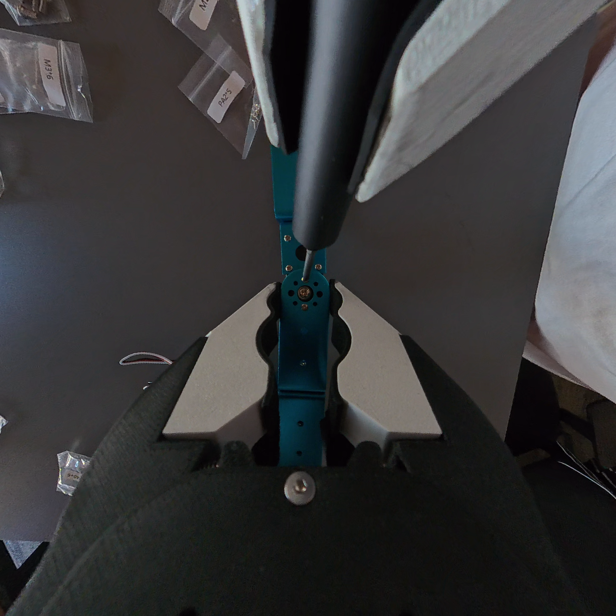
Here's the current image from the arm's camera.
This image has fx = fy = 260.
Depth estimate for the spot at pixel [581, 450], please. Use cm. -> Around 104.4 centimetres.
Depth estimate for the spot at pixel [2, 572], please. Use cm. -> Around 106.8 centimetres.
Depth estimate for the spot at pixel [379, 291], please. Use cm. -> Around 19.7 centimetres.
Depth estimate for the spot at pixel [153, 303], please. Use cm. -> Around 20.8 centimetres.
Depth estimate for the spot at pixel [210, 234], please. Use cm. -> Around 19.1 centimetres.
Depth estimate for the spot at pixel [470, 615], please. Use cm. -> Around 3.7 centimetres.
